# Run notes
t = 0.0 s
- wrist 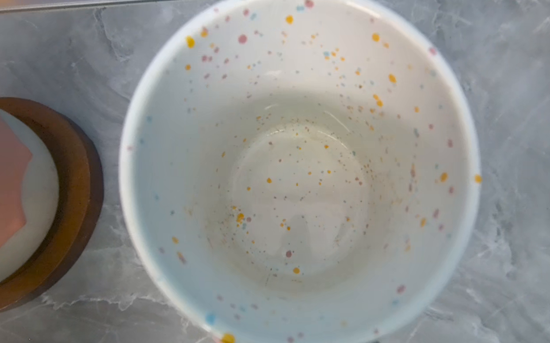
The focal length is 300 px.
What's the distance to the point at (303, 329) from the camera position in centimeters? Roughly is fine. The depth of the point at (303, 329) is 7 cm.
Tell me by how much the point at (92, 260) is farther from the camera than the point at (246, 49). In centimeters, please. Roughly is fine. Behind the point at (246, 49), at a greater camera distance, sits the point at (92, 260), by 8 cm.
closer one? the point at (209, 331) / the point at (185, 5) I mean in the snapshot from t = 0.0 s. Checking the point at (209, 331) against the point at (185, 5), the one with less depth is the point at (209, 331).
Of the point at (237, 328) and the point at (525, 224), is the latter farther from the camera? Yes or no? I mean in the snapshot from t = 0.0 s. yes
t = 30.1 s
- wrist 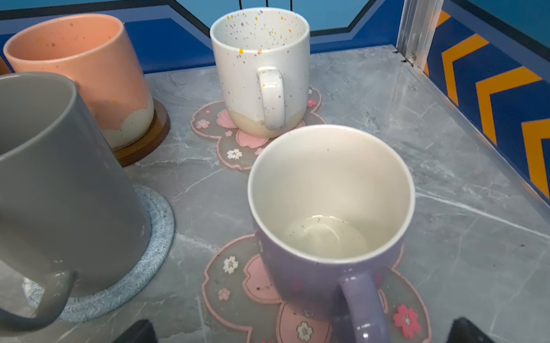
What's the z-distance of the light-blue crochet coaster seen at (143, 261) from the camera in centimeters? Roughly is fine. The light-blue crochet coaster seen at (143, 261) lies at roughly 23 cm from the camera.
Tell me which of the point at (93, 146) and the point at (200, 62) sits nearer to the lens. Of the point at (93, 146) and the point at (200, 62), the shallower in depth is the point at (93, 146).
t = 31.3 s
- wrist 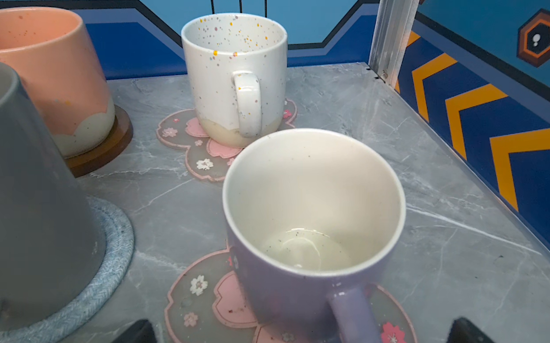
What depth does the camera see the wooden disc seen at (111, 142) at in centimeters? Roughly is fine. The picture puts the wooden disc seen at (111, 142) at a depth of 29 cm.
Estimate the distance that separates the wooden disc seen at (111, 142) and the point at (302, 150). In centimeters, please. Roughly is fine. The distance from the wooden disc seen at (111, 142) to the point at (302, 150) is 20 cm.
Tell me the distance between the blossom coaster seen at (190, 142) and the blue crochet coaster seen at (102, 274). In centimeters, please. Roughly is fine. The segment joining the blossom coaster seen at (190, 142) and the blue crochet coaster seen at (102, 274) has a length of 14 cm.
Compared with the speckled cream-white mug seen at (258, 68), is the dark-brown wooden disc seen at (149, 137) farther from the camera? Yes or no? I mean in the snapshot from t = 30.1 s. yes
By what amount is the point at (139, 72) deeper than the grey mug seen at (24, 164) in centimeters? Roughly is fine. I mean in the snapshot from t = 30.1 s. Compared with the grey mug seen at (24, 164), the point at (139, 72) is farther from the lens by 15 cm.
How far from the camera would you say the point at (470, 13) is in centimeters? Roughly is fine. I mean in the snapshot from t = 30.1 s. Looking through the camera, the point at (470, 13) is about 36 cm away.
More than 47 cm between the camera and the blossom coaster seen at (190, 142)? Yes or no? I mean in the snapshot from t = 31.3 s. no
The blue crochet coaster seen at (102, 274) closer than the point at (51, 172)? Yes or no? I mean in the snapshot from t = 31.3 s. no
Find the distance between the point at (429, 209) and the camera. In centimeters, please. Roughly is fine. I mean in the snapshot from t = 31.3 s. The distance from the camera to the point at (429, 209) comes out to 25 cm.
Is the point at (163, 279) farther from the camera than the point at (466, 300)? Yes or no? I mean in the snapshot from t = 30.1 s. yes
